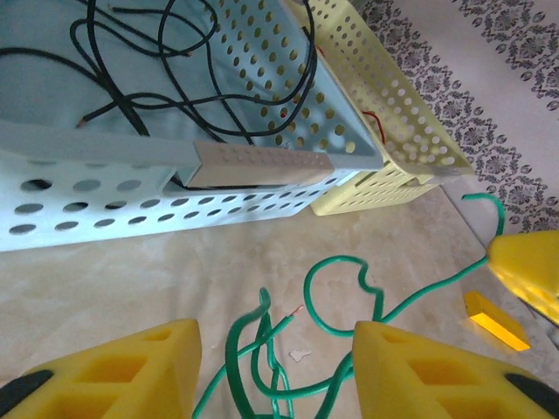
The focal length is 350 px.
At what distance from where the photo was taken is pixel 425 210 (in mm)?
451

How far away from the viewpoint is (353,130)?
22.9cm

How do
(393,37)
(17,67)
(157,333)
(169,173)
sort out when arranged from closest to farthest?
(157,333), (169,173), (17,67), (393,37)

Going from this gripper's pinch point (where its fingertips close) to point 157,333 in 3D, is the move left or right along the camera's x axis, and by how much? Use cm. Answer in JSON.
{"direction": "left", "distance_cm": 2.8}

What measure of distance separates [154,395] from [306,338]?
0.16 metres

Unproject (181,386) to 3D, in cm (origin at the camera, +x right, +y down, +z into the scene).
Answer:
(-2.1, 3.9, 7.7)

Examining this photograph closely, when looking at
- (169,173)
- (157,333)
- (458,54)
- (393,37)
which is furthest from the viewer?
(393,37)

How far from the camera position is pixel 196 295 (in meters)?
0.18

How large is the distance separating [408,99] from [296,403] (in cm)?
36.5

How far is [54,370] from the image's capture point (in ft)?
0.21

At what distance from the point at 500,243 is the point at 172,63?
26.2 cm

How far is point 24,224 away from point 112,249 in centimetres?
4.7

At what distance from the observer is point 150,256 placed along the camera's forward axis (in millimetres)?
179

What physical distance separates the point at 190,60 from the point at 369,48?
258 mm

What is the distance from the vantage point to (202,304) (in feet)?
0.60

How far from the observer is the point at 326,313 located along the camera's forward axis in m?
0.23

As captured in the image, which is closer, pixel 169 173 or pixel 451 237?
pixel 169 173

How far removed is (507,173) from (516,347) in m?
0.28

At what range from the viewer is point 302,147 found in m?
0.26

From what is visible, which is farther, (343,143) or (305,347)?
(343,143)

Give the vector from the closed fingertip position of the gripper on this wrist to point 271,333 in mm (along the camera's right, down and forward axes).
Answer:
(-2, 32, 94)

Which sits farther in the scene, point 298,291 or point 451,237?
point 451,237

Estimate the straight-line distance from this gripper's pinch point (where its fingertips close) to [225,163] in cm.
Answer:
6.2

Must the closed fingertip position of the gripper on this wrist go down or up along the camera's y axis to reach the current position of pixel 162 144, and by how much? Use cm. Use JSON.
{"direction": "up", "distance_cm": 5.6}

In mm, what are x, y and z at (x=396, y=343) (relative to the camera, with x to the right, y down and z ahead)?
(27, 29, 76)

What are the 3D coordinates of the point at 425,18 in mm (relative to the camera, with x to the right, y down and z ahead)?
(266, -339, 595)

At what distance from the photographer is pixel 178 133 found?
0.24 m
